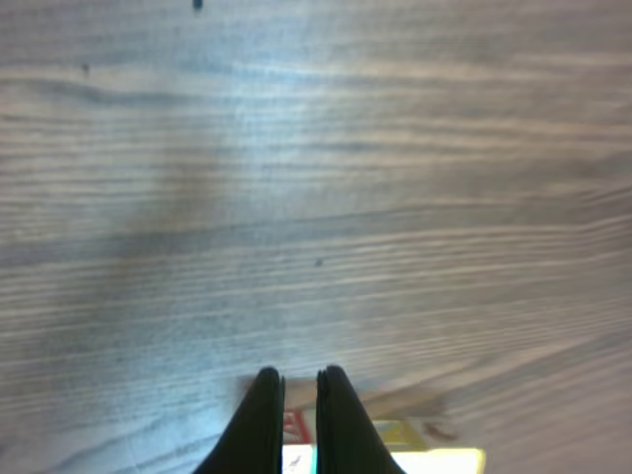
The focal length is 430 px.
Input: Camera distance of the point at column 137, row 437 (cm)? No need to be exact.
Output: 20 centimeters
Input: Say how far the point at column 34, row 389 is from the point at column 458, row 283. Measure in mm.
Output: 217 millimeters
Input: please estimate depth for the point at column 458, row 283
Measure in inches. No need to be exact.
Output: 9 inches
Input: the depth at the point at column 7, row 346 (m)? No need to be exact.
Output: 0.18 meters
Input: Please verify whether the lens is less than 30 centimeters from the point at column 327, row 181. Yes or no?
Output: yes
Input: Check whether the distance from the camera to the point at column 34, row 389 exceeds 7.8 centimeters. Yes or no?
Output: yes
